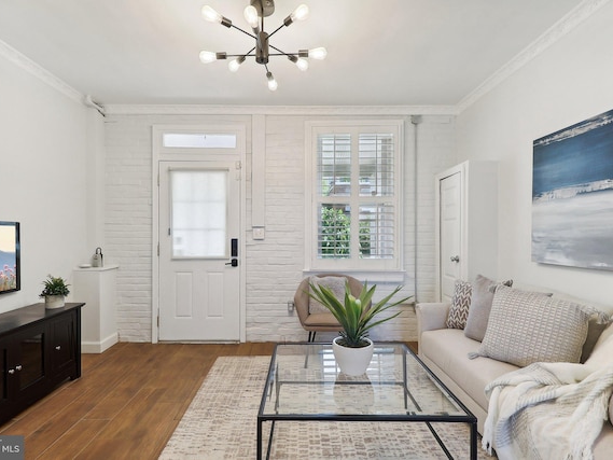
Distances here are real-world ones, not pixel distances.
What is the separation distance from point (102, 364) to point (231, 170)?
2265mm

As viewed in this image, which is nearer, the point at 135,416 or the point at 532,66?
the point at 135,416

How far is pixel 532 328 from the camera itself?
2.04 meters

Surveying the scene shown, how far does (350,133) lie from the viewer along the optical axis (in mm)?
4020

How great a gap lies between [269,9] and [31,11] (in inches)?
60.4

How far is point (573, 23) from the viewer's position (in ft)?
7.80

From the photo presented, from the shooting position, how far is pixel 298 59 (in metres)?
2.38

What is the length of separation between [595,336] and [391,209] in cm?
228

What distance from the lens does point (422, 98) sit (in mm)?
3793

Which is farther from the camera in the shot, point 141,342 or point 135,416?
point 141,342

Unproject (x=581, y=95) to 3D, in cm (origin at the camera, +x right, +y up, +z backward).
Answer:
(171, 84, -232)

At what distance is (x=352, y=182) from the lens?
401 centimetres

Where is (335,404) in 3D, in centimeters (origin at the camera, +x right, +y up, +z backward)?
(14, -82, -171)

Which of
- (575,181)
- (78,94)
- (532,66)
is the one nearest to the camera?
(575,181)

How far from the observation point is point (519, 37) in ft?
8.63

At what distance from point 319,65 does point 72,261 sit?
9.82 ft

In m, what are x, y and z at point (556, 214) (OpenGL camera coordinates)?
(1.66, 0.10, -2.47)

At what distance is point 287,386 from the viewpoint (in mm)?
1921

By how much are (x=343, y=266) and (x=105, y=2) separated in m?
3.01

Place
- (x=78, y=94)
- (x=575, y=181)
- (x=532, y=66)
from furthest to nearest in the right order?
(x=78, y=94) > (x=532, y=66) > (x=575, y=181)

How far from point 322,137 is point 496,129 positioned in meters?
1.68

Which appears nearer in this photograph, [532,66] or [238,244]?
[532,66]

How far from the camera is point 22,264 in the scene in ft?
9.29
